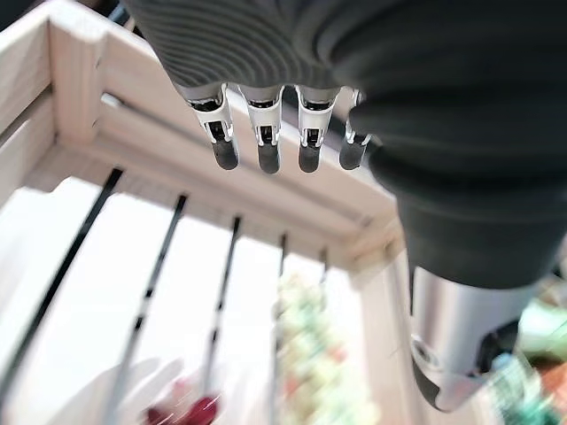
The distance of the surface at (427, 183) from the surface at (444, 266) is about 1 inch.
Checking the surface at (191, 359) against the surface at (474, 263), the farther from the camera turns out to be the surface at (191, 359).
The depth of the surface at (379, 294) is 16 inches.
